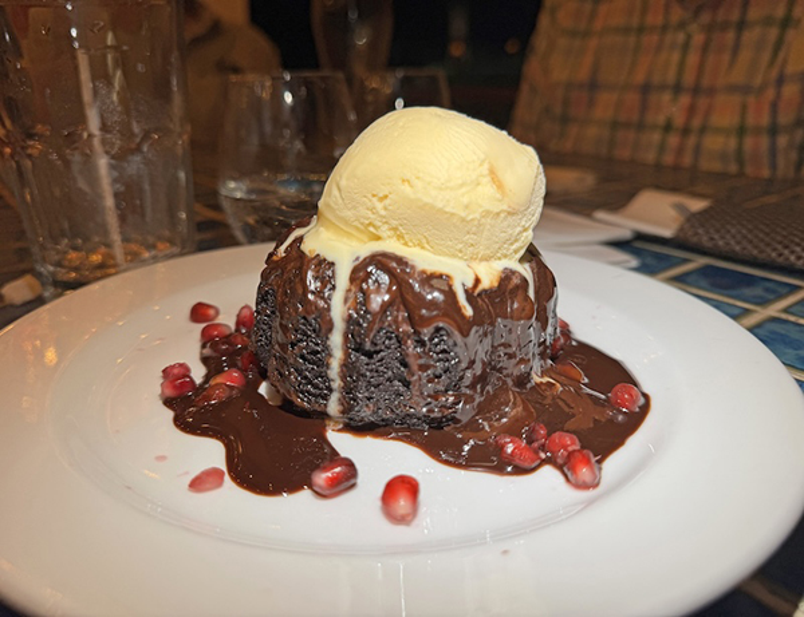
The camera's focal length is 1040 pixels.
How far would I have to move to get from the chocolate sauce puddle at (466, 443) to the chocolate lava cake at (398, 336) in a straight line? Answer: Approx. 3.5 cm.
Along its longest axis, how long is the chocolate sauce puddle at (466, 443)? Answer: Approx. 12.8 cm.
Roughly how long would you say the vanilla ice cream scoop at (436, 188) is? Answer: Approx. 6.1 cm.
